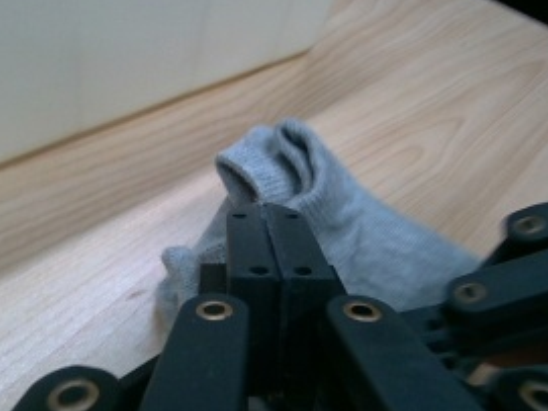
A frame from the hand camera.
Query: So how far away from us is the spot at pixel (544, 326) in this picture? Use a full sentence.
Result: From the lens, the spot at pixel (544, 326) is about 0.091 m away.
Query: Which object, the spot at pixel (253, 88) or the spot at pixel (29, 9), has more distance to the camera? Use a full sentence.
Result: Of the two, the spot at pixel (253, 88) and the spot at pixel (29, 9), the farther is the spot at pixel (253, 88).
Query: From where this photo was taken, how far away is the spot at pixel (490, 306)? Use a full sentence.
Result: The spot at pixel (490, 306) is at a depth of 0.087 m.
